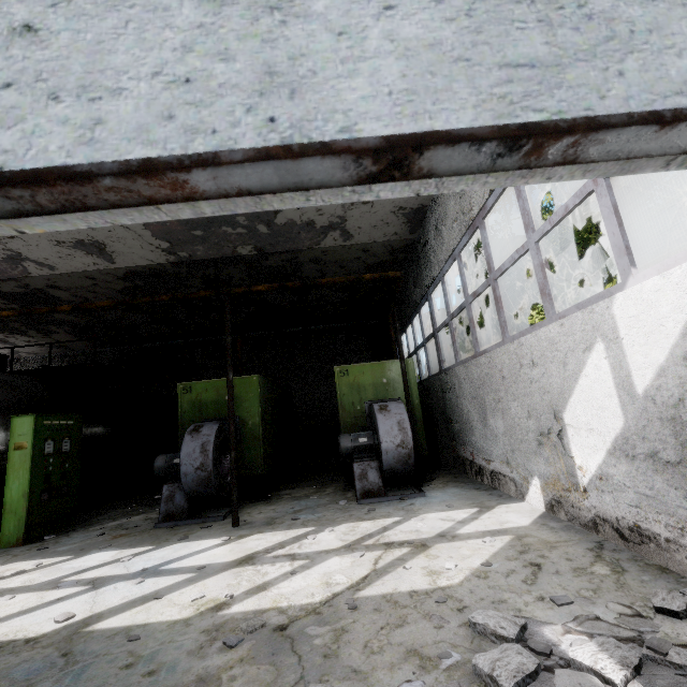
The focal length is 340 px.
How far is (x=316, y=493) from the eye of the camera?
327 inches

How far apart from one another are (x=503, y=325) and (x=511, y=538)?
324 centimetres

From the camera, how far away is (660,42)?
702 millimetres

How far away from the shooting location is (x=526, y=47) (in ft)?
2.29

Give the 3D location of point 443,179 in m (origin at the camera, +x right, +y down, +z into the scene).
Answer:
(0.23, -0.38, 0.80)

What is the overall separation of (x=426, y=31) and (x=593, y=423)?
4.53m

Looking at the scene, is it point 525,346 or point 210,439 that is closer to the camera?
point 525,346

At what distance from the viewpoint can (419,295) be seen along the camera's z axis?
36.7 feet

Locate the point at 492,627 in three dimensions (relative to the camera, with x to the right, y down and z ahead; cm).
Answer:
(109, 208, 251)

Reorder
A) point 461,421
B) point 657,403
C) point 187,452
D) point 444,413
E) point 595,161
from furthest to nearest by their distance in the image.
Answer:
1. point 444,413
2. point 461,421
3. point 187,452
4. point 657,403
5. point 595,161

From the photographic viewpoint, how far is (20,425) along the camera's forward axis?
6953 millimetres

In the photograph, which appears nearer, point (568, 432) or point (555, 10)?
point (555, 10)

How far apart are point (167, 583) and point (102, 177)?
4.97 meters

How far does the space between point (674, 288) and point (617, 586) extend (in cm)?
261

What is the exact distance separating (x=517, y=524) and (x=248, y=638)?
12.2 feet

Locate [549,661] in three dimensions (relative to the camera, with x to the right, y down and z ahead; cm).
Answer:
(133, 206, 222)

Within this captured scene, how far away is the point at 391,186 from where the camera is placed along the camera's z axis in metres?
0.81

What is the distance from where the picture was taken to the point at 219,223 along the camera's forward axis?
8.87m

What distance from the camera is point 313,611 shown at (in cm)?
314

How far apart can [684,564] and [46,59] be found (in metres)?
5.00

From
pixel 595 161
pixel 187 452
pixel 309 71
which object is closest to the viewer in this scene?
pixel 309 71

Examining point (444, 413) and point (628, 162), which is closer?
point (628, 162)

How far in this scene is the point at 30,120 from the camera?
0.66m
